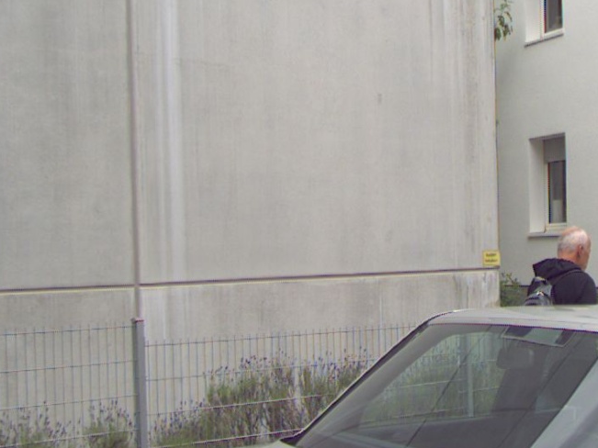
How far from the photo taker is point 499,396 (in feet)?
11.9

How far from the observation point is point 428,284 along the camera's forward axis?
8.49 metres

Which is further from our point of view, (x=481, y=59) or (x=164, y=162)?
(x=481, y=59)

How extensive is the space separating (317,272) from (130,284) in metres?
1.78

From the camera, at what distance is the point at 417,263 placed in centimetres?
841

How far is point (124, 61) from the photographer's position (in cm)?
660

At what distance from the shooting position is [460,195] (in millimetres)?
8801

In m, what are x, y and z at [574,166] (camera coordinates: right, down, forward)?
(4.41, -0.88, 14.35)

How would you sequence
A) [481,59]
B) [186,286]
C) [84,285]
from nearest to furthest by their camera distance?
[84,285] → [186,286] → [481,59]

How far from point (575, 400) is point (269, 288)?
159 inches

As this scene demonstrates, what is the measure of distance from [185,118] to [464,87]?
3.25 meters

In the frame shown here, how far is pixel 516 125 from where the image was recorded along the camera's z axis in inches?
612

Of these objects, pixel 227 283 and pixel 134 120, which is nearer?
pixel 134 120

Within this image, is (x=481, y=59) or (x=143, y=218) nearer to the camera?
(x=143, y=218)

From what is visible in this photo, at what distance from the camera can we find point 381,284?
8.11 meters

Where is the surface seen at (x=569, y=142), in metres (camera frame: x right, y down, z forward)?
(4.35, -1.26, 14.46)

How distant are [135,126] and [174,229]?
77cm

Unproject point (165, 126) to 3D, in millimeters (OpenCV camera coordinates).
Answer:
(-975, -690, 6755)

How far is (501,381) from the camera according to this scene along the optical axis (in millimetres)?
3589

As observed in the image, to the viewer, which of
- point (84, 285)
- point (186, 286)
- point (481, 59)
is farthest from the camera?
point (481, 59)

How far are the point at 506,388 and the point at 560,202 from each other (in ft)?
38.3

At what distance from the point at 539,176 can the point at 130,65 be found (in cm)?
1043

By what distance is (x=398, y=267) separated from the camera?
829cm
